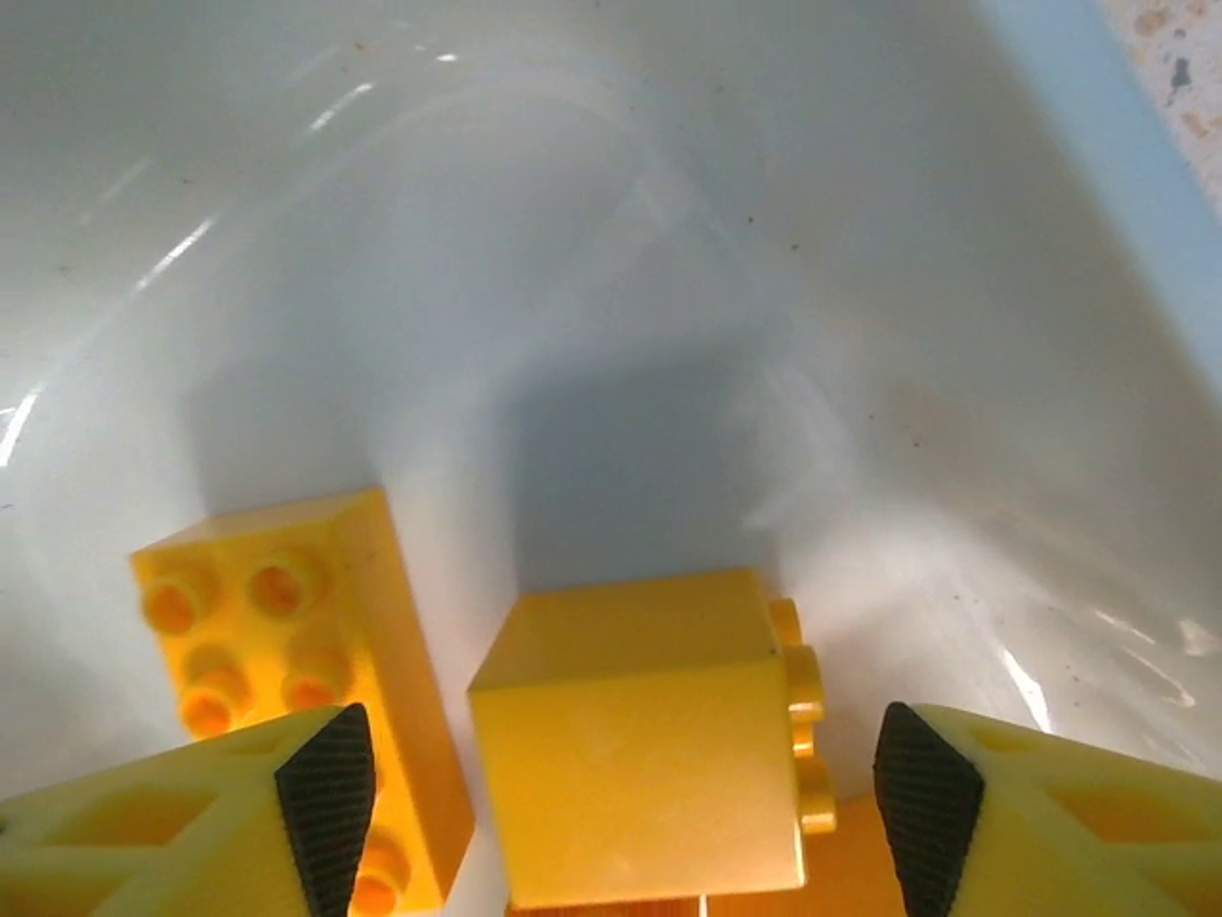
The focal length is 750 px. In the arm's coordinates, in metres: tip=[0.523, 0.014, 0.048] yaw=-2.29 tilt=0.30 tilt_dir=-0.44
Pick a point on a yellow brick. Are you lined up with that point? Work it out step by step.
Yellow brick: at (648, 688)
Where the gripper would land: (624, 743)
Error right in the image ≈ 0.003 m
Error up in the image ≈ 0.008 m
Image right, in the arm's axes = (cos(yaw), sin(yaw)) = (cos(-2.29), sin(-2.29)) = (-0.659, -0.752)
Image up, in the arm's axes = (-sin(yaw), cos(yaw)) = (0.752, -0.659)
Move = error right × image right + error up × image up = 0.003 × (-0.659, -0.752) + 0.008 × (0.752, -0.659) = (0.004, -0.008) m
Goal = tip + move = (0.523, 0.014) + (0.004, -0.008) = (0.527, 0.006) m
Distance to move = √(0.004² + (-0.008)²) = 0.009 m
Lined up (within 0.02 m)? 0.009 < 0.02, so yes
